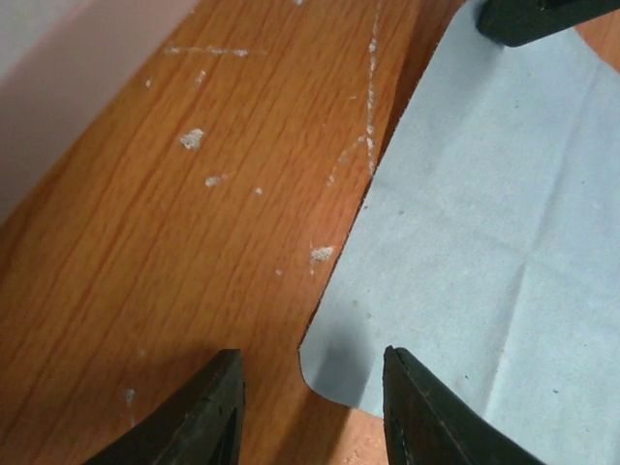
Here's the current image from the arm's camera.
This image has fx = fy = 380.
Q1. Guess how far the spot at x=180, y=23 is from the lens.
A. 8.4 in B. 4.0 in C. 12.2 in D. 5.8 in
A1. B. 4.0 in

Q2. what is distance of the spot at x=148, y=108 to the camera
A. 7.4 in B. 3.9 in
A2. B. 3.9 in

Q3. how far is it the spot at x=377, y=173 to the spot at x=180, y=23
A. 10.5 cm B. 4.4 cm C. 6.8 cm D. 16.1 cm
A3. C. 6.8 cm

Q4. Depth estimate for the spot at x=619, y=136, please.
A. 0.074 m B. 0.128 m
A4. B. 0.128 m

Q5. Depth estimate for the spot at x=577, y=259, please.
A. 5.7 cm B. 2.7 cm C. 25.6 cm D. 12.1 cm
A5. D. 12.1 cm

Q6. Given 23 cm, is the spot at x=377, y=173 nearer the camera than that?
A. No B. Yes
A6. B. Yes

